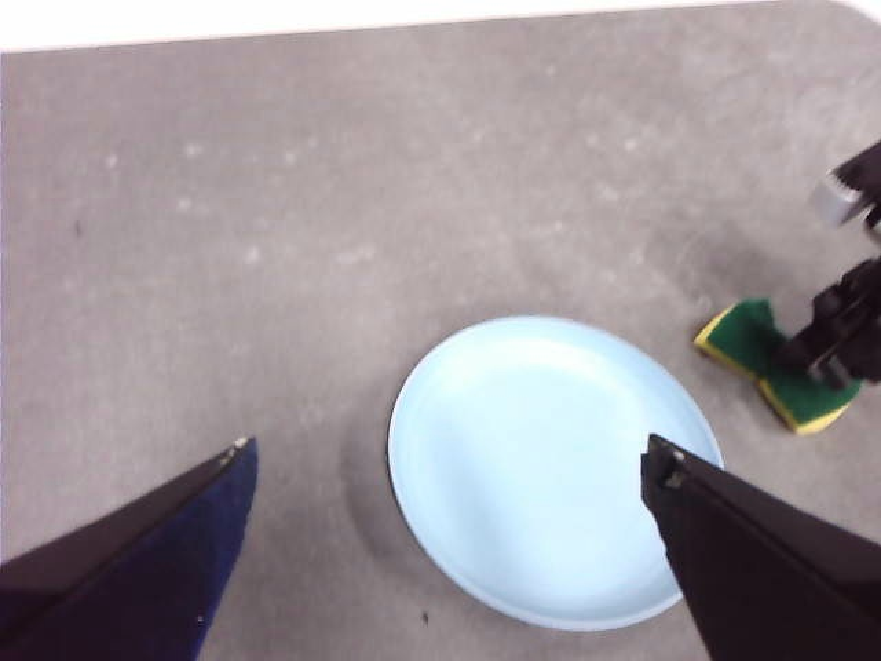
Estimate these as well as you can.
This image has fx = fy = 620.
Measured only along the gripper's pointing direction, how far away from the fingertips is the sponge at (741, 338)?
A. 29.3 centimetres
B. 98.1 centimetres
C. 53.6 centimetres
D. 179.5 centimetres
A.

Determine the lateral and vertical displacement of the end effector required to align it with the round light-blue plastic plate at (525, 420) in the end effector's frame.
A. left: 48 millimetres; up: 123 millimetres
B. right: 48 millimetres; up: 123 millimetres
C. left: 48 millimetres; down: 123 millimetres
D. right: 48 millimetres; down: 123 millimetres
D.

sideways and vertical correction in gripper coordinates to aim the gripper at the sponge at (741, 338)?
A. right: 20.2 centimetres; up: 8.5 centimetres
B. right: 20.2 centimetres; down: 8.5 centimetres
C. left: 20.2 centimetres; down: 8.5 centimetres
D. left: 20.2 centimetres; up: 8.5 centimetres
B.

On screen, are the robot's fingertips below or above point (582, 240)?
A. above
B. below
B.

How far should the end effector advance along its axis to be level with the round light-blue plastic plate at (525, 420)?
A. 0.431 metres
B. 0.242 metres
B.

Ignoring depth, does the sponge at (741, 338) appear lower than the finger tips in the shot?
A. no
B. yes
A.

